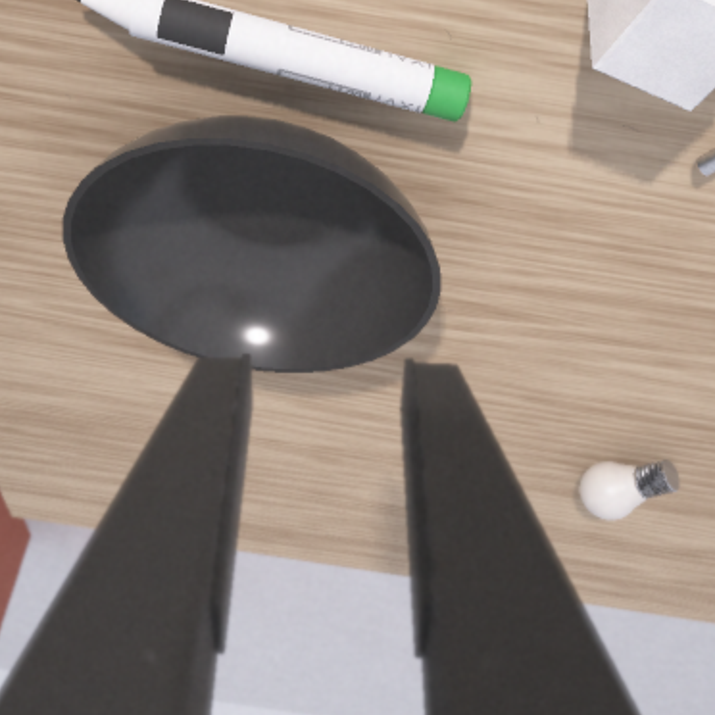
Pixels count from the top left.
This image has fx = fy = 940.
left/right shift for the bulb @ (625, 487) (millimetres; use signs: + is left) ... -145
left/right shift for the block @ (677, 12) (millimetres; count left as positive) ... -86
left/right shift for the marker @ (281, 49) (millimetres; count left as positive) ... 18
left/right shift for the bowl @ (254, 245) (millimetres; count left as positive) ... 35
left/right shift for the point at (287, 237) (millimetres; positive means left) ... 22
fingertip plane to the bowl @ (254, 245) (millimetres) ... 218
